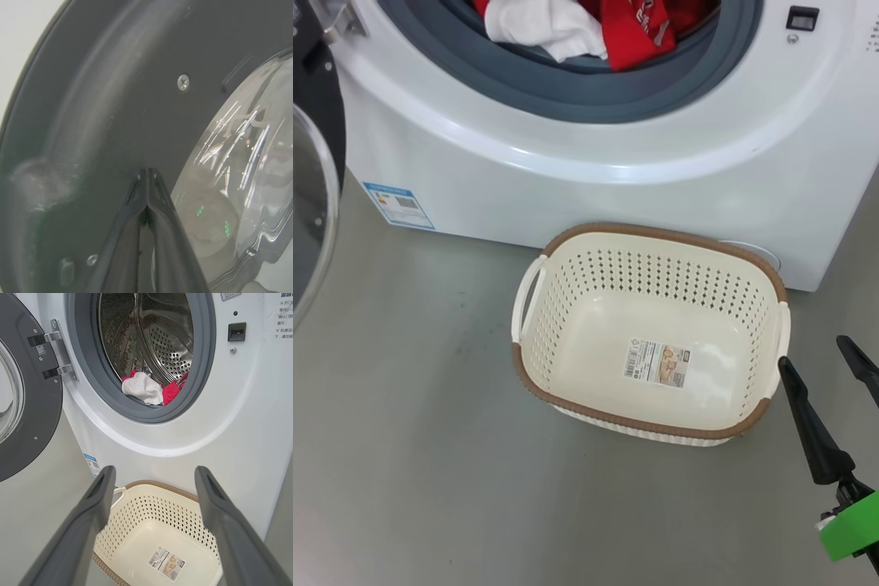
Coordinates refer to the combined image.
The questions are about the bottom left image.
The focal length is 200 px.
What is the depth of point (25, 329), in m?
0.42
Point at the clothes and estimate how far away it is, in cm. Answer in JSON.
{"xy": [149, 389], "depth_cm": 49.9}
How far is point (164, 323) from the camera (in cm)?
67.7
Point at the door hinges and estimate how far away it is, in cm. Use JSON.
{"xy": [62, 351], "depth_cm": 48.1}
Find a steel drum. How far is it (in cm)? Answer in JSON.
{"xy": [169, 346], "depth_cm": 71.6}
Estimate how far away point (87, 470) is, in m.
0.87
